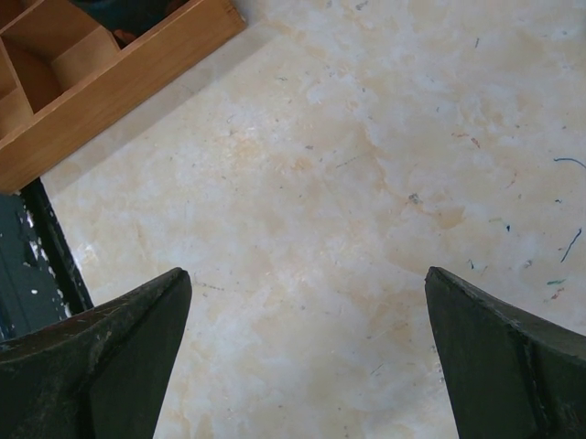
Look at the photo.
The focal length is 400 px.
- front-most of pixel 293,245, pixel 27,391: pixel 27,391
- distance from camera to pixel 532,335 (mm): 80
- range to pixel 406,288 (mm): 266
